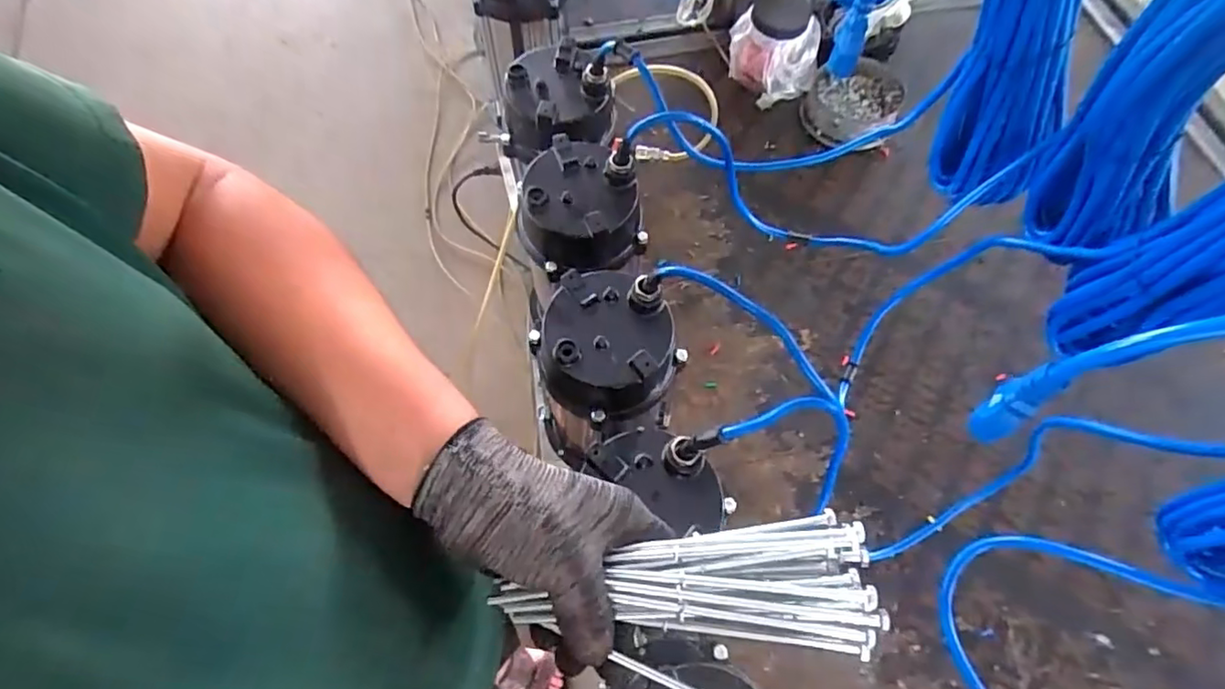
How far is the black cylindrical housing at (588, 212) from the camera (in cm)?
57.7
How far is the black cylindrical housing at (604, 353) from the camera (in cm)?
51.3
